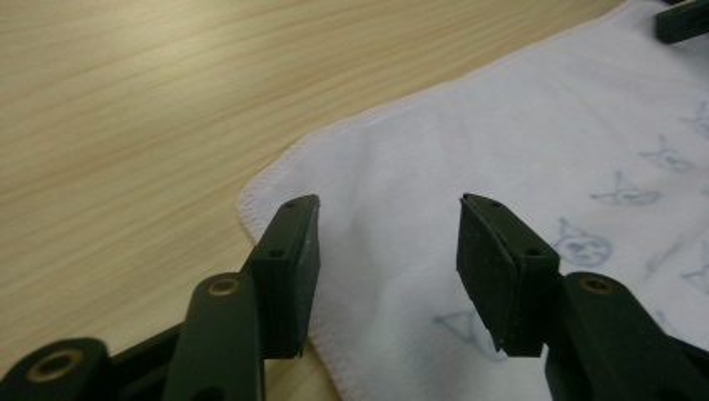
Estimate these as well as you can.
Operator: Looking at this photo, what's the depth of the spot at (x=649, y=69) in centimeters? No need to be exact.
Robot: That's 24 centimeters.
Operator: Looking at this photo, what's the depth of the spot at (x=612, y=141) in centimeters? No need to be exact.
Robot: That's 19 centimeters.
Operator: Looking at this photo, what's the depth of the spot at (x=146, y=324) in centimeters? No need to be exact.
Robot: That's 11 centimeters.
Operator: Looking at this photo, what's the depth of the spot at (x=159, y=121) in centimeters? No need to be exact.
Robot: That's 14 centimeters.
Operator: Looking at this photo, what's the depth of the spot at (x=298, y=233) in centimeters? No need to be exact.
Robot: That's 8 centimeters.
